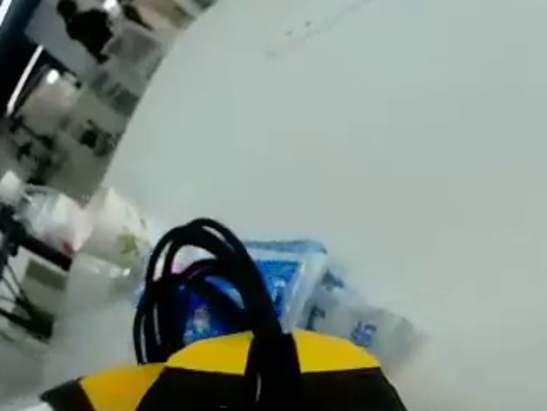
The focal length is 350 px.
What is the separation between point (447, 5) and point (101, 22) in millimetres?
2883

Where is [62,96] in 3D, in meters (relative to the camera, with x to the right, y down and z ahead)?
(-2.853, -1.403, 4.021)

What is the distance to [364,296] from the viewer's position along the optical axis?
0.612 feet

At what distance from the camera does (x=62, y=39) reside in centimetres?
385.2

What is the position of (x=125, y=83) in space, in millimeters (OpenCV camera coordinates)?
(-1545, -1243, 3294)

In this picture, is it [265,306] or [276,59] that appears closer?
[265,306]

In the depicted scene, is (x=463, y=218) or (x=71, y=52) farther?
(x=71, y=52)

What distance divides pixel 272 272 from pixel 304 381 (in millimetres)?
113

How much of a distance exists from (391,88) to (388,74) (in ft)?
0.059

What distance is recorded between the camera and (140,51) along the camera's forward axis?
2.330m

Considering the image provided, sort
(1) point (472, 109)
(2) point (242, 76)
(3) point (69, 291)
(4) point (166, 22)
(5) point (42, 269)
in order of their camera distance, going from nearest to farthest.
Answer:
(1) point (472, 109)
(2) point (242, 76)
(3) point (69, 291)
(5) point (42, 269)
(4) point (166, 22)

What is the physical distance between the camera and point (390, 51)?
0.891 feet

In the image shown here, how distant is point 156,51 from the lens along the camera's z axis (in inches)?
91.50

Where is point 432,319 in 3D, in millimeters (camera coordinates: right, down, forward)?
(76, 57, 155)

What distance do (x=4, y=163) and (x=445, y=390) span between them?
17.481ft

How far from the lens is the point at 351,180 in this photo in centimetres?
23.5

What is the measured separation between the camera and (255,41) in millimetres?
495

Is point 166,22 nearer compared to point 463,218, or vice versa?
point 463,218

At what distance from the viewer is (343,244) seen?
21.4cm

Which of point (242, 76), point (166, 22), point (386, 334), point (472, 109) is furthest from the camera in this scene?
point (166, 22)

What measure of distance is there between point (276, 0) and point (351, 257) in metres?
0.519

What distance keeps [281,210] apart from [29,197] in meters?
0.261

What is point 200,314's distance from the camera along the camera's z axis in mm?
232
